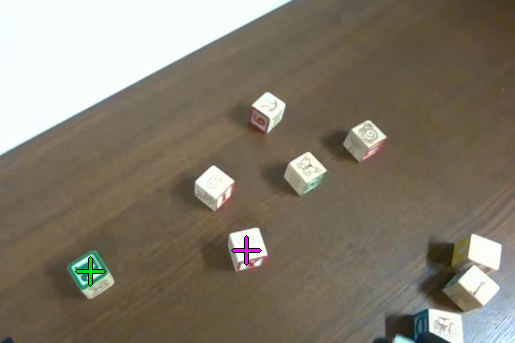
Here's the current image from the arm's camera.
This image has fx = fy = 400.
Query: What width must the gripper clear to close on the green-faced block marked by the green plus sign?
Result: 1.2 inches
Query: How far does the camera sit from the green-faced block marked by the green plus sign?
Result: 14.6 inches
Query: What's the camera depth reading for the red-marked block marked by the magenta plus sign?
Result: 15.3 inches
